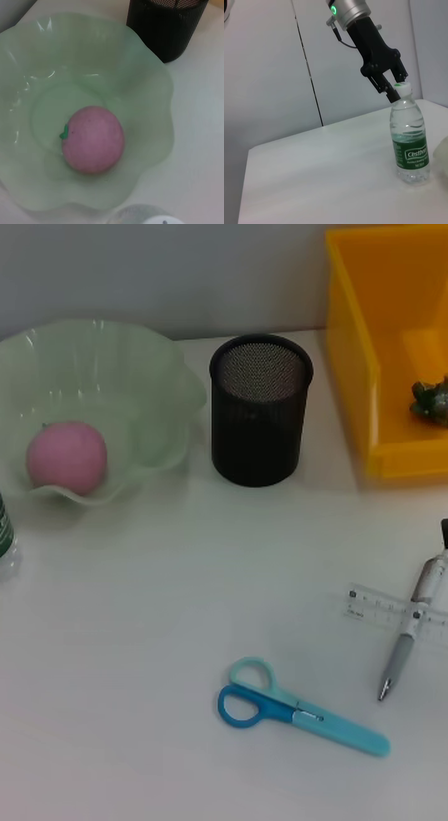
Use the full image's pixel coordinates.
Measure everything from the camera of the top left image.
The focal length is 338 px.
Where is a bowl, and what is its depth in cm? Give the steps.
Position in the image: (13, 96)
Edges: (64, 13), (69, 203)
Apparent size = sqrt((69 - 64)**2 + (203 - 13)**2) = 190 px
True size ~ 20.3 cm
Distance from the camera = focal length * true size / apparent size = 338 * 20.3 / 190 = 36.1 cm
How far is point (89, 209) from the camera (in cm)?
34.7
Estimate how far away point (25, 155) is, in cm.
37.1
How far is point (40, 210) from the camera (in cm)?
31.7
